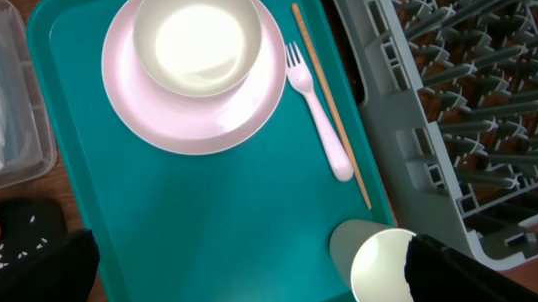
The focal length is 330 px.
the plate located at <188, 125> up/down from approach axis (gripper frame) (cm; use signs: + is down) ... 7.1
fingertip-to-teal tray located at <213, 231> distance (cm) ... 26.1
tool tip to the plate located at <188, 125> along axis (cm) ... 23.7
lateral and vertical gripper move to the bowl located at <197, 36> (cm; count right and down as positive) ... (-5.8, -1.2)
